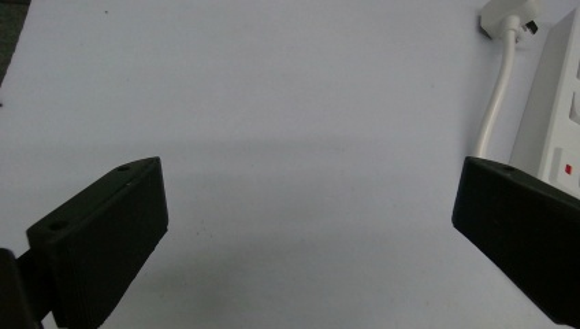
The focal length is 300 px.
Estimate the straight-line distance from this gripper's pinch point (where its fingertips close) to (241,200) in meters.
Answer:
0.049

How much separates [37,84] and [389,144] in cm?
19.3

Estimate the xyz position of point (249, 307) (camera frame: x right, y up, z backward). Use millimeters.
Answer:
(-17, -60, -124)

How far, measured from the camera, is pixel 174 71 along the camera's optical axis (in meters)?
0.172

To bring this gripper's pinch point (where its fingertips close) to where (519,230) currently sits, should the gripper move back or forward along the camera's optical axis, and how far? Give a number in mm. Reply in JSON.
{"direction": "back", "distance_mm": 40}

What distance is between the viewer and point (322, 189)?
0.506ft

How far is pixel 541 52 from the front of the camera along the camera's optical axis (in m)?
0.251

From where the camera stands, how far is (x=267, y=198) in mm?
147

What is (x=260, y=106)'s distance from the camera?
0.563 feet

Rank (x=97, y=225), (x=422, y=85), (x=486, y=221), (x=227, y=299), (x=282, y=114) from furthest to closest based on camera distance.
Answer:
(x=422, y=85) → (x=282, y=114) → (x=227, y=299) → (x=486, y=221) → (x=97, y=225)

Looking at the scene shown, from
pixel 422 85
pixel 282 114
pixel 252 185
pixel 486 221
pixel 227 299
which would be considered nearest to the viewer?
pixel 486 221

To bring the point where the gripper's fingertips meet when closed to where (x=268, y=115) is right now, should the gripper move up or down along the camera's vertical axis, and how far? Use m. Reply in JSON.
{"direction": "up", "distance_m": 0.030}

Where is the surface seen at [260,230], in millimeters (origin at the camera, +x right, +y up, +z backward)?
(-14, -31, -139)

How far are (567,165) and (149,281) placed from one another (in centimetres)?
21.2

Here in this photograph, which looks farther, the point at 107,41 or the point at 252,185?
the point at 107,41

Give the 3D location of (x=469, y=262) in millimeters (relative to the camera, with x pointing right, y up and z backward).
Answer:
(91, -49, -149)

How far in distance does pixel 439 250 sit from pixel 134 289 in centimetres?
14.2

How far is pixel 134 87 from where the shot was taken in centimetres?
16.3

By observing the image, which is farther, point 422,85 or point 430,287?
point 422,85

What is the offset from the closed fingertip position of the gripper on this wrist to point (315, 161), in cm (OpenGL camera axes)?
(0.4, 0.4, -5.0)

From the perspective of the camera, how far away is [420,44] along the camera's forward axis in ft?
0.742

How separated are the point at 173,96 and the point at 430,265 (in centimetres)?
16.1

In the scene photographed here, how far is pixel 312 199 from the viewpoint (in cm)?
15.1

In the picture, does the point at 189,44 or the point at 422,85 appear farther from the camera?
the point at 422,85

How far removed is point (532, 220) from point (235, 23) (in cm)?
19.3

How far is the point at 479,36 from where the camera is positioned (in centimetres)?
24.6

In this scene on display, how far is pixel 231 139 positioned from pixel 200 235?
0.172 ft
